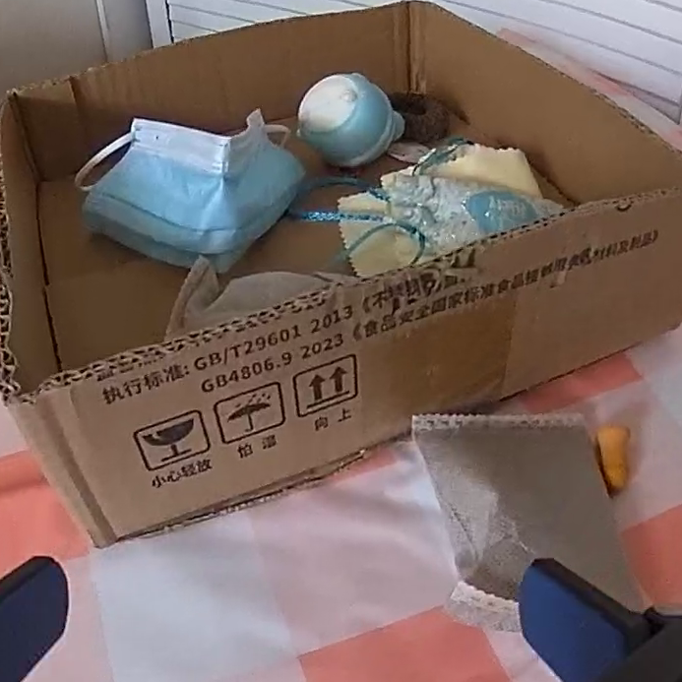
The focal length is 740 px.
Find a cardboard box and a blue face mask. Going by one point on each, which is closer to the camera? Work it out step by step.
Cardboard box: at (152, 430), depth ~ 20.1 cm
Blue face mask: at (184, 195), depth ~ 28.5 cm
Depths: 20.1 < 28.5
Closer: cardboard box
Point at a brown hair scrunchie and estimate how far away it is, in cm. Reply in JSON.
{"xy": [425, 115], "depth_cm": 36.2}
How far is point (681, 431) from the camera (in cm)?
24.8
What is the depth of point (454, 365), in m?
0.232
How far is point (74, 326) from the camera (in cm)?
28.5
